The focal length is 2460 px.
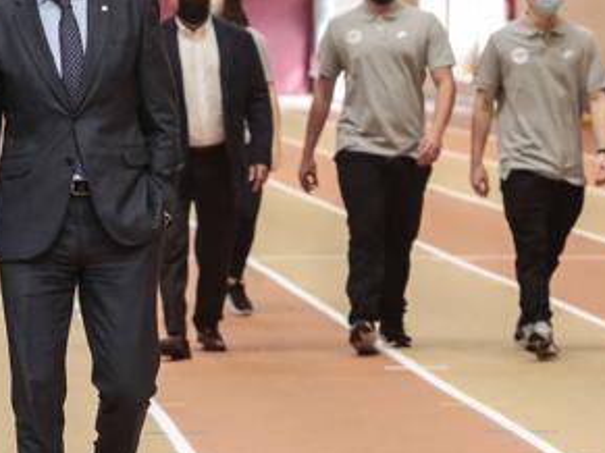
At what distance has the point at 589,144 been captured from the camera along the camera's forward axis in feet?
94.2

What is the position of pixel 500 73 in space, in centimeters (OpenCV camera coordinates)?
(96, -74, 1201)

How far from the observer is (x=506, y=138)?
12047 mm

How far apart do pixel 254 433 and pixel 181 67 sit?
2570 mm

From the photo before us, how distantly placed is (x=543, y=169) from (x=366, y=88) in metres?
0.94

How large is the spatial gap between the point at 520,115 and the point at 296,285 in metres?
3.58

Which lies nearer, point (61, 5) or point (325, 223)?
point (61, 5)

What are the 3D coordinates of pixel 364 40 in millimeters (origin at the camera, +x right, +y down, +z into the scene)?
(305, -913, 12078)

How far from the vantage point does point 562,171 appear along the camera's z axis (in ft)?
39.1

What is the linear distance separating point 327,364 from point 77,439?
95.3 inches

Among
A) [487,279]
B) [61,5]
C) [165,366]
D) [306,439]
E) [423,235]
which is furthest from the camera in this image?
[423,235]

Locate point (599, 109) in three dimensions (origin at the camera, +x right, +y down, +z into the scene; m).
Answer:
(1.45, -0.57, 12.09)

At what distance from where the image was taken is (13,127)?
22.6ft

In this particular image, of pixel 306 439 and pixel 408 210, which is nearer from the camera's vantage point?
pixel 306 439

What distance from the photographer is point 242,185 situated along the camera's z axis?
40.7 feet

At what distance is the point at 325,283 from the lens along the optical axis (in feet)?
50.1

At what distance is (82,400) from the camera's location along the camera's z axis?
34.6 feet

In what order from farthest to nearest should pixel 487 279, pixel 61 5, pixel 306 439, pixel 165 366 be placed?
pixel 487 279, pixel 165 366, pixel 306 439, pixel 61 5

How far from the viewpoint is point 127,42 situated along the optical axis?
691 centimetres

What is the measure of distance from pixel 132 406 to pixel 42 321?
0.36 metres

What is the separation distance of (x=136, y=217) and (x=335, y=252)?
406 inches

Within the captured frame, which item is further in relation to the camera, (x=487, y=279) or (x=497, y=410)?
(x=487, y=279)

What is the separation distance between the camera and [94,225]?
22.5 feet
